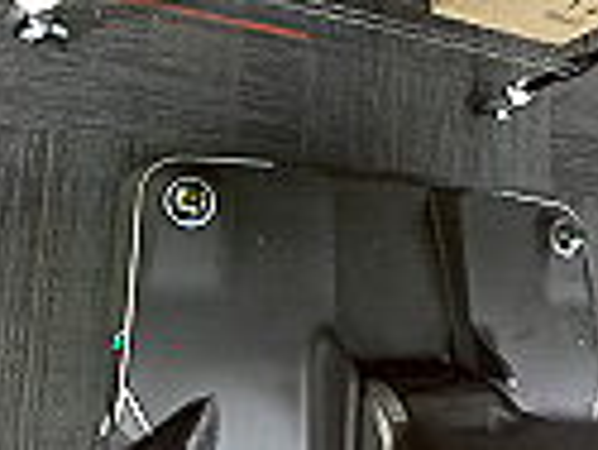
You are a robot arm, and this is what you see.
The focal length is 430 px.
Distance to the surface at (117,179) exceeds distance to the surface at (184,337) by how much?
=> 264 mm
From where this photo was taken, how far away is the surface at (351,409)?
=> 442 mm
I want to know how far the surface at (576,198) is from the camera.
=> 1090 mm
